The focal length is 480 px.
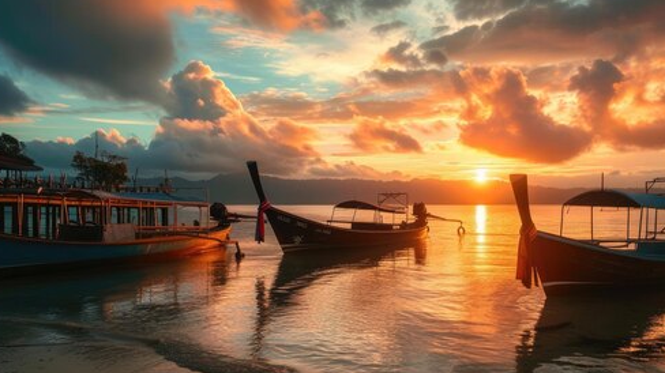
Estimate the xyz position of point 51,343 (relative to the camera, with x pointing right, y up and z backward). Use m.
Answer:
(-5.67, -3.20, -10.04)

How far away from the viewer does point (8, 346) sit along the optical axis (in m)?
9.82

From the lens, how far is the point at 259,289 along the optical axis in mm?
17811

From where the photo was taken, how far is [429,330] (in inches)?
451

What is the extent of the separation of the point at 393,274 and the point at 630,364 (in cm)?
1392

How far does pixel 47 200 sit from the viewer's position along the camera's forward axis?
29525mm

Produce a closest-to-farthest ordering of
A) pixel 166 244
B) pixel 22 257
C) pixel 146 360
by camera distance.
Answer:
pixel 146 360 < pixel 22 257 < pixel 166 244

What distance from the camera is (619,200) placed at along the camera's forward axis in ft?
55.0

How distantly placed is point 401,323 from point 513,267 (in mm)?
14821

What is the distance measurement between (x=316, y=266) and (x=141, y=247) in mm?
8540

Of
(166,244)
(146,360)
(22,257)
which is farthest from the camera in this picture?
(166,244)

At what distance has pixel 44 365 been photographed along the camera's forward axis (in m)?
8.53

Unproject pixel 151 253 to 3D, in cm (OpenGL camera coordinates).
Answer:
(-894, -339, -2453)

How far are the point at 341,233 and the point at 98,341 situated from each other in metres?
21.3

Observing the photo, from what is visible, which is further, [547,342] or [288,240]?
[288,240]

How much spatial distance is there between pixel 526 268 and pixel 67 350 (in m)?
11.3

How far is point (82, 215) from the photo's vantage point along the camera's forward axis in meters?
32.5

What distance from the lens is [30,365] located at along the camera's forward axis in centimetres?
852

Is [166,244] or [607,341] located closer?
[607,341]

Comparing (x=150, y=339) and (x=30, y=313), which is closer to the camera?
(x=150, y=339)

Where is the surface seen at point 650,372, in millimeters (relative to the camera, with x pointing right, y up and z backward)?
(5783, -3383, -8284)

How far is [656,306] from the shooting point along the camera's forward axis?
14.3 meters

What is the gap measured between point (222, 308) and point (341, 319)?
3.69 metres
